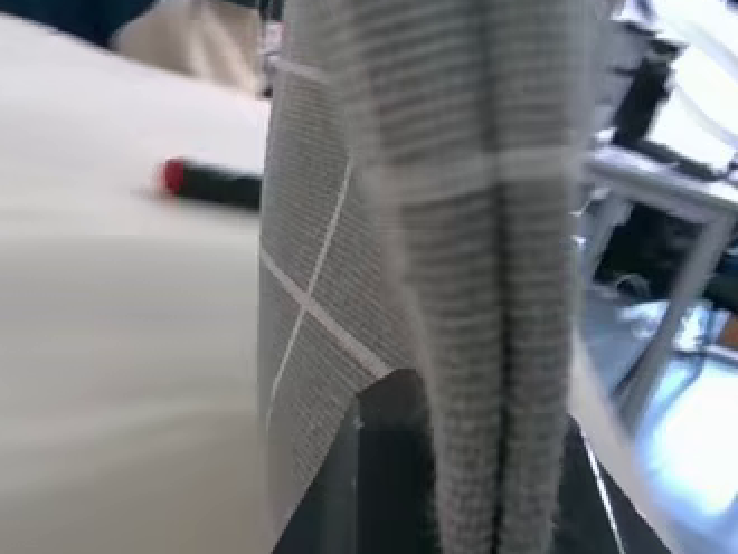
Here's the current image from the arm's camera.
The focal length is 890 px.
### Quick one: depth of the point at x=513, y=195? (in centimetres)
Depth: 6.3 cm.

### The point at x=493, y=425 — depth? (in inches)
Estimated at 2.4 in.

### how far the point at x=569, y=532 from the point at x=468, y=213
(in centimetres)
Estimated: 2.4 cm.

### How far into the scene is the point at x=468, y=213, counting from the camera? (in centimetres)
Looks like 6.2 cm.

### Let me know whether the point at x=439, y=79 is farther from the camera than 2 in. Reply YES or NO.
YES

